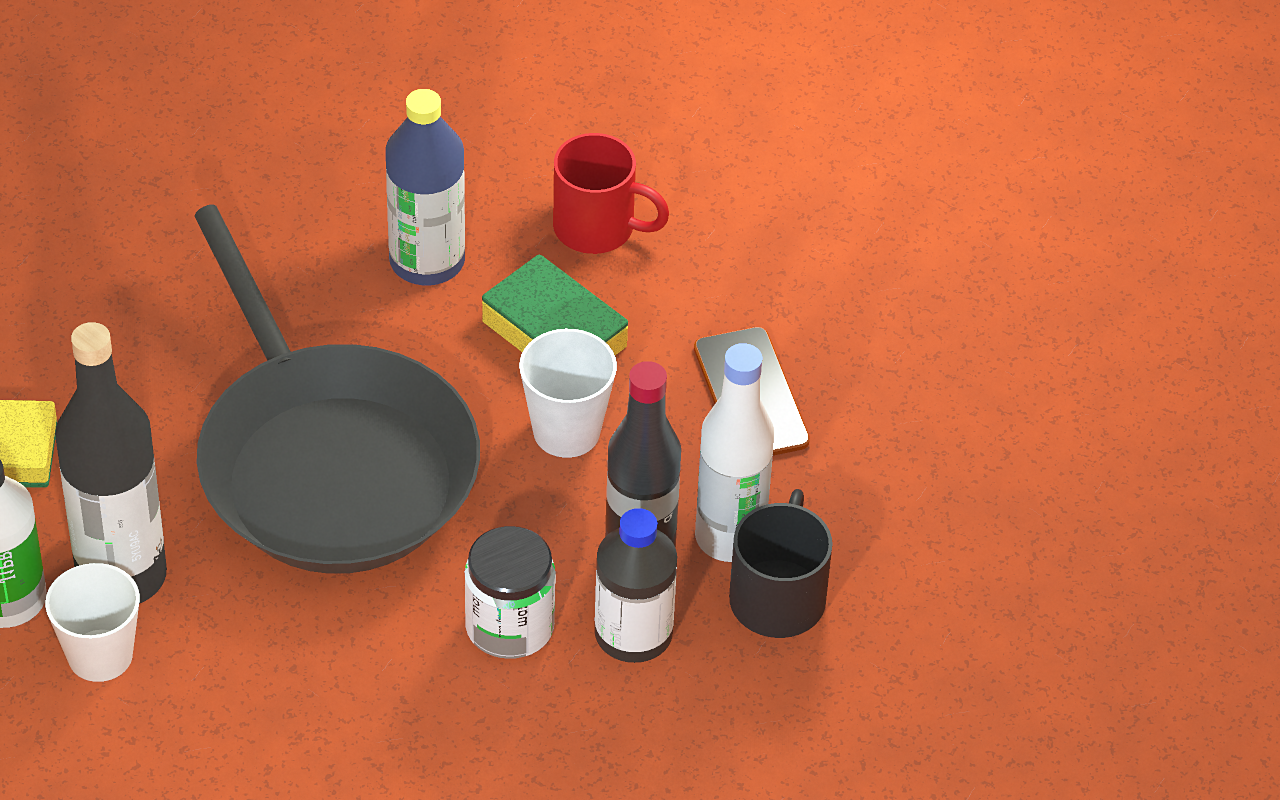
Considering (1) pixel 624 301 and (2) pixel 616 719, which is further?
(1) pixel 624 301

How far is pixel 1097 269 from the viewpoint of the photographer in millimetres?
3366

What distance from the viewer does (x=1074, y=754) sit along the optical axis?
302.4 centimetres

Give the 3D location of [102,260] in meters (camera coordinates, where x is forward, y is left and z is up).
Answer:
(3.339, 0.483, 0.125)

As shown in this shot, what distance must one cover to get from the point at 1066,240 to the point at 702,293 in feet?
1.12

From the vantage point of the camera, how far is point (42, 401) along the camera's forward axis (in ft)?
10.48

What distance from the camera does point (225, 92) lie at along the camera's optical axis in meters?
3.48

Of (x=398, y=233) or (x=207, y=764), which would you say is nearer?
(x=207, y=764)

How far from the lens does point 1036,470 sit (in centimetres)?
321.3

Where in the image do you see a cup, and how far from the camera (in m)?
[567, 389], 3.227 m

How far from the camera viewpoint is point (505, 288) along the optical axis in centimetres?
328.4

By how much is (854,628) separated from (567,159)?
21.20 inches

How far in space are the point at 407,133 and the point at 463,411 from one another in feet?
0.81

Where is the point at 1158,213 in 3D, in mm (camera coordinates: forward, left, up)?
(3412, -476, 171)

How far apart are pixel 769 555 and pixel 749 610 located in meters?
0.07

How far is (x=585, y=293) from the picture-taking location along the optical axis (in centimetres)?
328.3

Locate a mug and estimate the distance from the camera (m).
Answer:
(780, 568), 3.132 m

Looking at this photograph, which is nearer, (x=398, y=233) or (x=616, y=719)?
(x=616, y=719)

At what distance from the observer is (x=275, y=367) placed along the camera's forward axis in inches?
126.45
